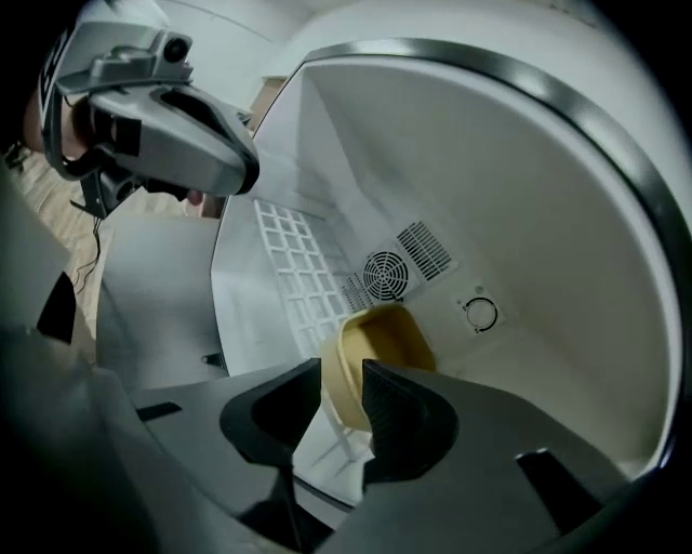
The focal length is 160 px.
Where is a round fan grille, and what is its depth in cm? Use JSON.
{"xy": [384, 271], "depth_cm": 26.2}
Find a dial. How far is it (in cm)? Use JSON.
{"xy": [480, 315], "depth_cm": 17.4}
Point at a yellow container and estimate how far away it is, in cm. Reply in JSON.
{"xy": [388, 335], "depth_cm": 22.9}
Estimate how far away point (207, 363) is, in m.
0.25
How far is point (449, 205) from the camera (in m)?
0.20
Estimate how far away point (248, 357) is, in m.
0.28
